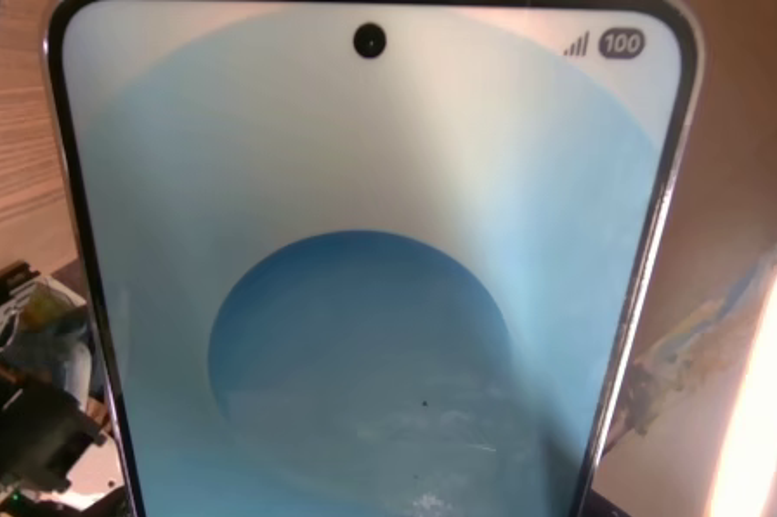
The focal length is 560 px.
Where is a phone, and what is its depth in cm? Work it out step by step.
Position in the image: (370, 174)
Endpoints: (94, 312), (637, 312)
Size in the image = 637 - 94 = 543 px
Real size ~ 7.1 cm
Depth = focal length * real size / size in the image = 560 * 7.1 / 543 = 7.3 cm
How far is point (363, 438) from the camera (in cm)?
8.3
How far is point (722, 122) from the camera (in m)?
0.772
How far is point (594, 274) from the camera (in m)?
0.072
